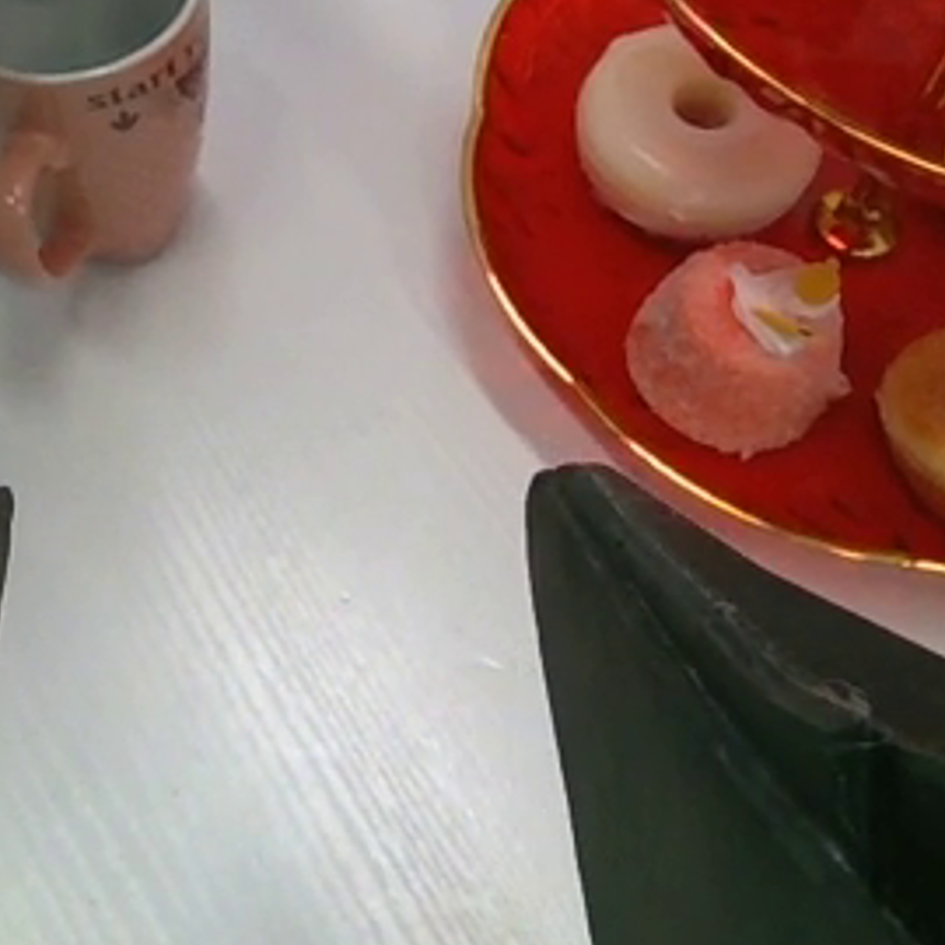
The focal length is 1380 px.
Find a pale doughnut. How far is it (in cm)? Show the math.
Position in the image: (687, 159)
Opposite edges: (588, 74), (773, 223)
Span in the image = √((773 - 588)² + (223 - 74)²) = 238 px
True span ≈ 6.6 cm
Depth = focal length · true span / span in the image = 1380 · 6.6 / 238 = 38.3 cm
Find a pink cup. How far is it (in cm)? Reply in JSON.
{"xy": [78, 78], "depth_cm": 32.6}
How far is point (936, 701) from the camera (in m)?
0.082
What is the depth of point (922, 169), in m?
0.238
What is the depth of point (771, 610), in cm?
9.8
